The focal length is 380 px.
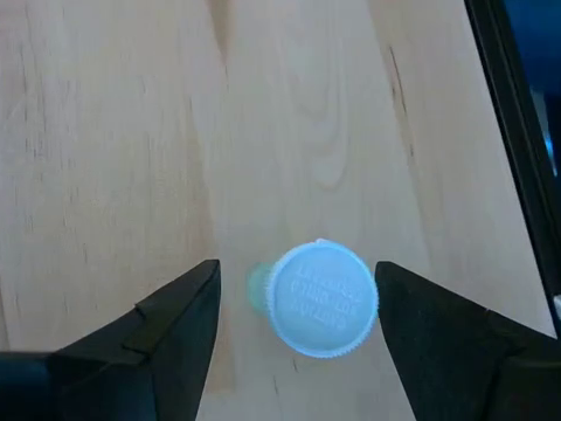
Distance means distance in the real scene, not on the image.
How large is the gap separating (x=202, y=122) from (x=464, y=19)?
14.2 centimetres

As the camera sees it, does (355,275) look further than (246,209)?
No

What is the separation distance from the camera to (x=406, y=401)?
154 millimetres

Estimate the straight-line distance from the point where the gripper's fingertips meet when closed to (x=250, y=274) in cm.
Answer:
4.4

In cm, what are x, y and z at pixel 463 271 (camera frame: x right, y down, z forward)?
(8.1, 2.7, 16.9)

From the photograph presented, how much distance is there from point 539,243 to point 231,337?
5.69 inches

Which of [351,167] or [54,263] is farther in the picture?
[351,167]

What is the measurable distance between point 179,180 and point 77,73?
59 mm

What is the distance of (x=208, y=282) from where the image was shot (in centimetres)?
8.8

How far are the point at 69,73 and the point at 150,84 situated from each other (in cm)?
3.1

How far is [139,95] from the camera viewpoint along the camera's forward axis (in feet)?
0.498

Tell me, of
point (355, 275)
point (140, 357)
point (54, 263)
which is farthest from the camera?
point (54, 263)

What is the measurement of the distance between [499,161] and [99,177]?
0.178 metres

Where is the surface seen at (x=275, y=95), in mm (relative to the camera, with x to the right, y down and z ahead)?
(-2, -50, 164)

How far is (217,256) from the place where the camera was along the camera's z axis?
0.148 meters

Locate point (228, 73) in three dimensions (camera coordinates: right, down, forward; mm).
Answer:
(-22, -58, 161)

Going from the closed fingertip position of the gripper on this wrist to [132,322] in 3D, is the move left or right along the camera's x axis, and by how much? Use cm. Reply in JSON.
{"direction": "left", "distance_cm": 3.3}

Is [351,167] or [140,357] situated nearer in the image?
[140,357]

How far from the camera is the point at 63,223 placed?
13.8 centimetres

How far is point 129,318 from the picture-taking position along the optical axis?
0.068m

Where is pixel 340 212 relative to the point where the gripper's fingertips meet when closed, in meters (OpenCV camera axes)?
(0.018, -0.019, 0.052)

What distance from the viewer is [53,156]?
14.1cm

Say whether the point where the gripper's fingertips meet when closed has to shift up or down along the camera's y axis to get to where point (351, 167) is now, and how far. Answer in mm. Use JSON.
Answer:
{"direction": "up", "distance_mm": 39}

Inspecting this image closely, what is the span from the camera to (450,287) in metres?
0.166

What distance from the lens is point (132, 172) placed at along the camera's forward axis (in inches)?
5.77

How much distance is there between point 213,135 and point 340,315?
0.097m

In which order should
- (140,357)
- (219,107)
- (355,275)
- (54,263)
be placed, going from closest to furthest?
1. (140,357)
2. (355,275)
3. (54,263)
4. (219,107)
